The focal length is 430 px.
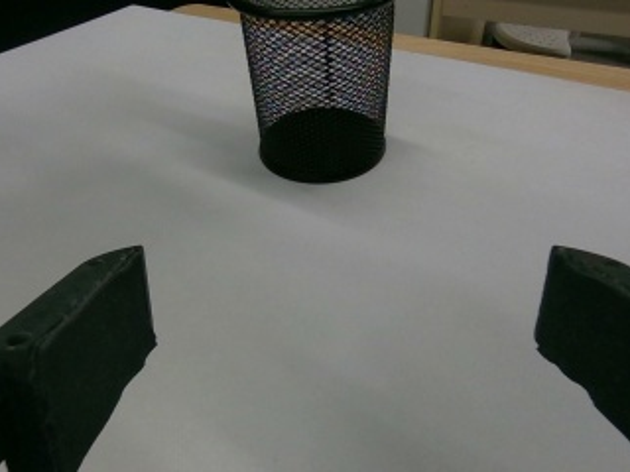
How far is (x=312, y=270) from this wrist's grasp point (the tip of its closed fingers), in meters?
0.096

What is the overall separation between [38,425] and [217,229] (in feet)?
0.591

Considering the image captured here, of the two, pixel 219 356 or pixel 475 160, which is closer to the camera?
pixel 219 356

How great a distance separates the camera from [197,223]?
238 millimetres

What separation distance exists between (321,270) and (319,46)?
0.351 feet

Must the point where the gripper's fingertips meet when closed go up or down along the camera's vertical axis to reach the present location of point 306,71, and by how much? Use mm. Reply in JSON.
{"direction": "up", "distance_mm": 88}

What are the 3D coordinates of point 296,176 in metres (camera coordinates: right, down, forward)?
(-0.011, -0.036, 0.259)

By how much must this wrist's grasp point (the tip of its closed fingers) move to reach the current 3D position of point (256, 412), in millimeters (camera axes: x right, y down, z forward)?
(-28, 59, 45)

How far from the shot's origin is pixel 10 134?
32.4 cm

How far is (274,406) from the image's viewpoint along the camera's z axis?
0.159m

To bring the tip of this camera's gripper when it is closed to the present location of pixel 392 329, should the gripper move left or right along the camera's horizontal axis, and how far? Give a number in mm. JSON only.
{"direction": "right", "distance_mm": 27}

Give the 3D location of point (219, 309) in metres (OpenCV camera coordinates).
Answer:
(-0.043, 0.034, 0.193)

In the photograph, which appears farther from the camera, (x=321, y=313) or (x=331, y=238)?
(x=331, y=238)

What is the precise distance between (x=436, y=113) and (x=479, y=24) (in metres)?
1.713

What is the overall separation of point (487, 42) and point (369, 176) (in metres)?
1.907

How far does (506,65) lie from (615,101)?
119mm

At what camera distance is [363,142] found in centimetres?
25.1

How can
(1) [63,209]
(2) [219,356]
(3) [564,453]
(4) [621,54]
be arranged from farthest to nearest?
(4) [621,54], (1) [63,209], (2) [219,356], (3) [564,453]

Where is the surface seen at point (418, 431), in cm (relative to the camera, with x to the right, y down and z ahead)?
(3.6, 6.9, 15.0)

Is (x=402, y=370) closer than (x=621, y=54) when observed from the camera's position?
Yes

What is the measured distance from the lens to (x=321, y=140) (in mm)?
241

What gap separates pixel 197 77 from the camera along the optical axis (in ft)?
1.251

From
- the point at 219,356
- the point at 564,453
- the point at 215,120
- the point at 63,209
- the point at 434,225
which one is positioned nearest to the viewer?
the point at 564,453

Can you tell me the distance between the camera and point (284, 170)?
261mm

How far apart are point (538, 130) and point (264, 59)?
7.47 inches

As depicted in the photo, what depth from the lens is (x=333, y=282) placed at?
20.2 cm

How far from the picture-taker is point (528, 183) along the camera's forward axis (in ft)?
0.812
